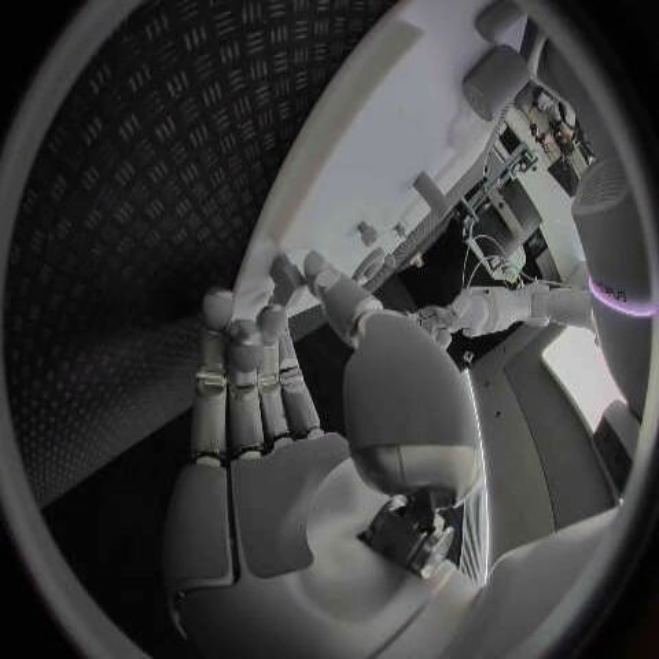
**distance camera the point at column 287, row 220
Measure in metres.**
0.083 m

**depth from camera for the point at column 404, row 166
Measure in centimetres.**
10.6 cm

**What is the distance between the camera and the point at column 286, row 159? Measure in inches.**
2.8 in

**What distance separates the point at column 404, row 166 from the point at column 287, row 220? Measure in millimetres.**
94 mm

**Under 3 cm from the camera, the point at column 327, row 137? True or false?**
False

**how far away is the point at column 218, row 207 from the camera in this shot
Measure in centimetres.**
6.9 cm

